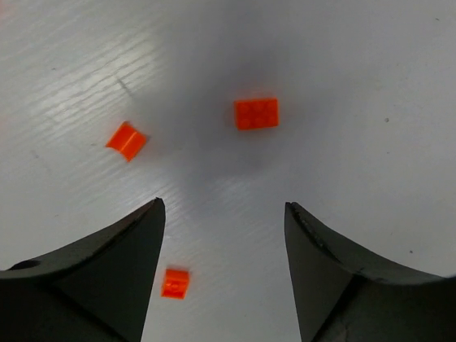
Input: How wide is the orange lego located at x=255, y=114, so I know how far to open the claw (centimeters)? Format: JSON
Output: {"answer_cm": 1.7}
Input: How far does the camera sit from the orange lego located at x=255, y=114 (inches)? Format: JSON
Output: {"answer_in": 7.2}
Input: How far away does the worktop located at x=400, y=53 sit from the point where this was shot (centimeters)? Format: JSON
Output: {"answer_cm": 19.2}
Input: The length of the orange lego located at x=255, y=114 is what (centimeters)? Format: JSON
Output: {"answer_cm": 2.6}
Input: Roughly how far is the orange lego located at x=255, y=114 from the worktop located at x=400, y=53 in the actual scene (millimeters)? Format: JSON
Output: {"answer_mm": 97}
